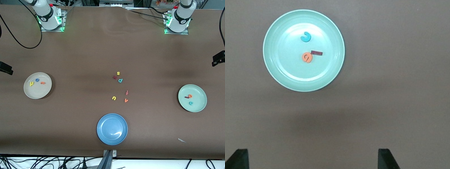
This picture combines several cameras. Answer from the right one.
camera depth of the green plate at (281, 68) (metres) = 0.54
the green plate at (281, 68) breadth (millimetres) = 197
